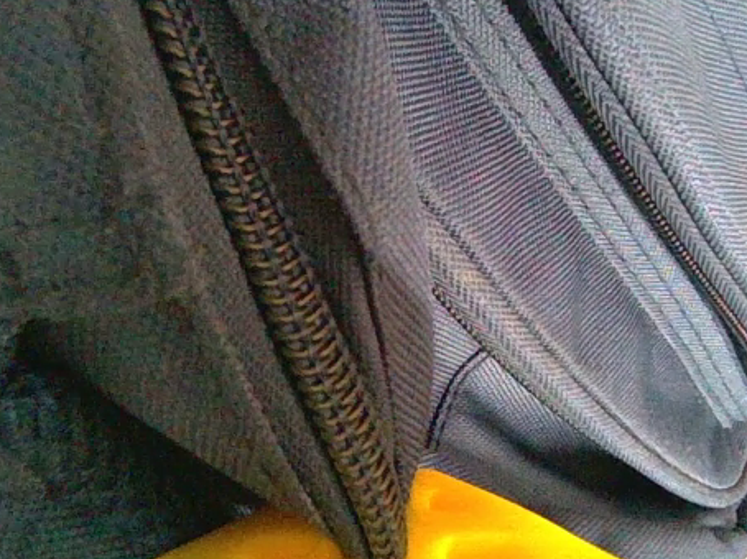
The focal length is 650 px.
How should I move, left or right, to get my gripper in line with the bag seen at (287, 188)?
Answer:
left
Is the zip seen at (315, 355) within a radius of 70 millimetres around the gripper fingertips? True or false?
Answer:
true
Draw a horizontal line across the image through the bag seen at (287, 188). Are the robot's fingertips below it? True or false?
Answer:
true
